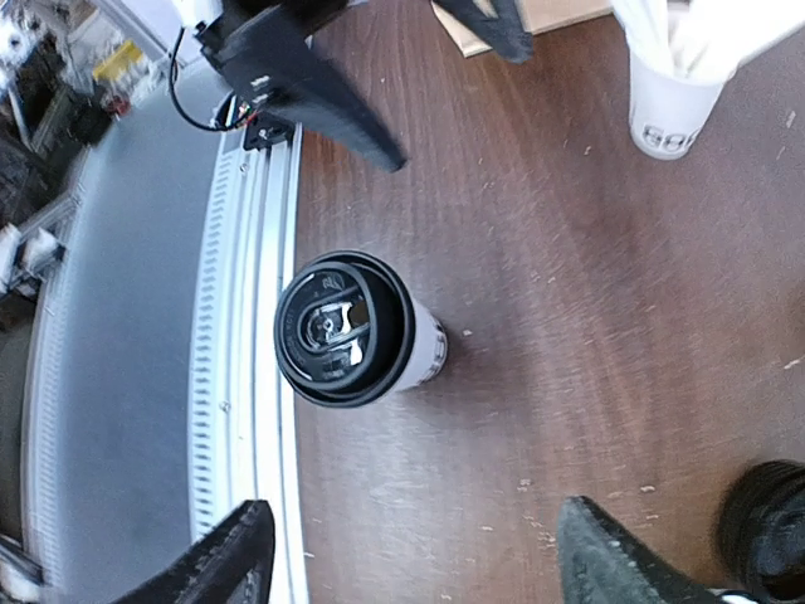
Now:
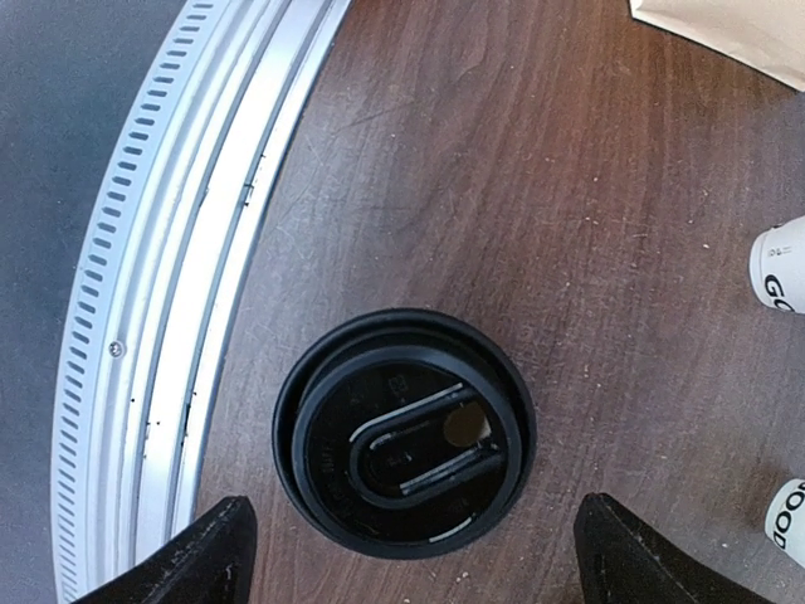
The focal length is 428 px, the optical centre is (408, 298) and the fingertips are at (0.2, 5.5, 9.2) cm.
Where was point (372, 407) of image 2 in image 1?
[313, 293]
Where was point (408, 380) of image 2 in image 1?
[332, 281]
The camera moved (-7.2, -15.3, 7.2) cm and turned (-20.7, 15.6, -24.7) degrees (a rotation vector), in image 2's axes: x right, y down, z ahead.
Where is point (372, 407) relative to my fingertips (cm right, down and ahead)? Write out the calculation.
In image 1: (313, 293)
Lens distortion: small
Corrected for the turn = (313, 293) rotated by (20.7, -15.6, 24.7) degrees = (217, 47)
Shift in y = 47 - 407 = -360 px
Pixels from centre = 47 - 298 = -251 px
Depth = (focal length * move down - pixels from centre * move ahead) / shift = (428 * (-15.3) - (-251) * 7.2) / (-360) = (-6548.4 - (-1807.2)) / (-360) = -4741.2 / (-360) = 13.2 cm
Right of the camera = (x - centre x) * depth / focal length = (372 - 408) * 13.2 / 428 = -1.1 cm
Down from the camera = (y - centre y) * depth / focal length = (407 - 298) * 13.2 / 428 = 3.4 cm
From the fingertips = (right, down, depth) - fingertips = (-1.1, 3.4, 13.2) - (0.2, 5.5, 9.2) = (-1.3, -2.1, 4.0) cm
Between the fingers? no
